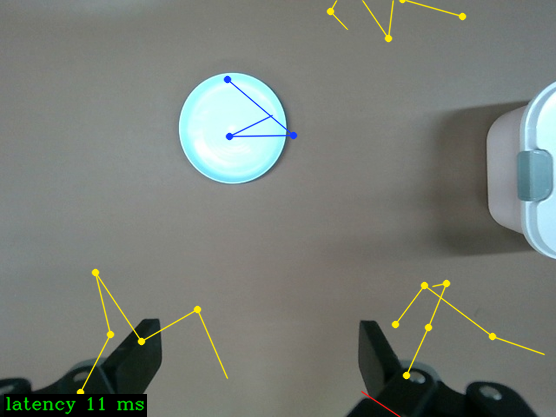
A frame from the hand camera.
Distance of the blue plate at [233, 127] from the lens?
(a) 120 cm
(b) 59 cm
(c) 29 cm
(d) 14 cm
b
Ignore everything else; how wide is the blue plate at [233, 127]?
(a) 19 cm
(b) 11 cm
a
